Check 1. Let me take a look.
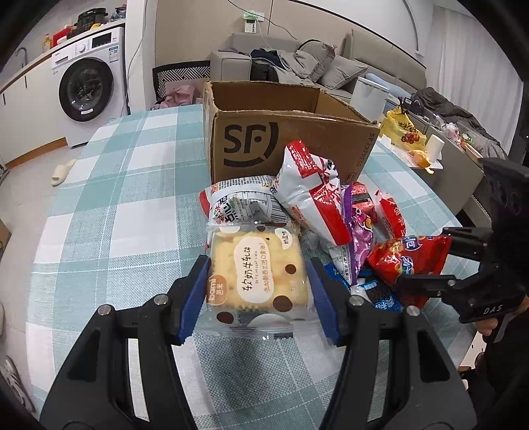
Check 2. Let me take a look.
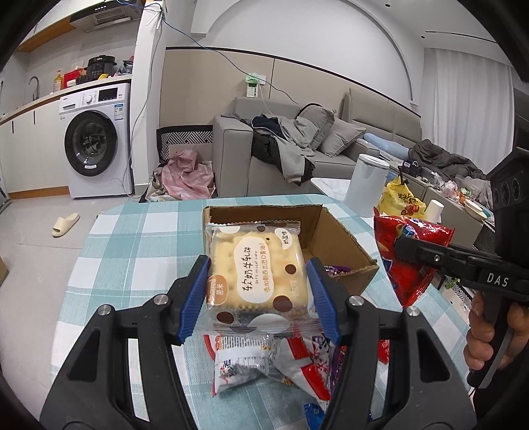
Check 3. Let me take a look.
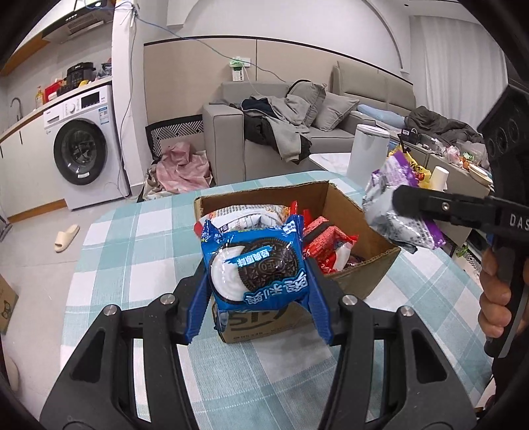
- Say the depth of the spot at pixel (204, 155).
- 168.5 cm
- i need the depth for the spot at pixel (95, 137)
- 96.9 cm
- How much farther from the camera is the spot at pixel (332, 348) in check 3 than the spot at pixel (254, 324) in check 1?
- 9.8 cm
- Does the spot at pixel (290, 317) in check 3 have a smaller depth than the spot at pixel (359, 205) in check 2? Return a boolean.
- True
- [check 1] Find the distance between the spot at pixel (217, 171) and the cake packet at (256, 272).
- 13.4 cm
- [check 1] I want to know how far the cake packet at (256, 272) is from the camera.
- 10.9 cm
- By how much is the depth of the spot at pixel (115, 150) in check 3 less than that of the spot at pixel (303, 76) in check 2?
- 60.0 cm
